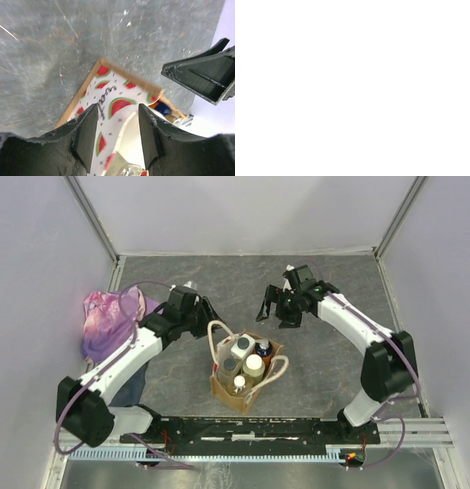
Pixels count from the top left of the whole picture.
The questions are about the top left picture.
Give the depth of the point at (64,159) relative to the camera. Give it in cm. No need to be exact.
6 centimeters.
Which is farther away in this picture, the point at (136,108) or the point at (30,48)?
The point at (30,48).
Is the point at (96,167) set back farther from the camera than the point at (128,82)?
No.
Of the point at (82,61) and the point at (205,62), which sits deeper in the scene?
The point at (82,61).
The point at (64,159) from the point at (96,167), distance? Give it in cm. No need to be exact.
12 centimeters.
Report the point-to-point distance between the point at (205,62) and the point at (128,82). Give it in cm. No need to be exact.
11 centimeters.
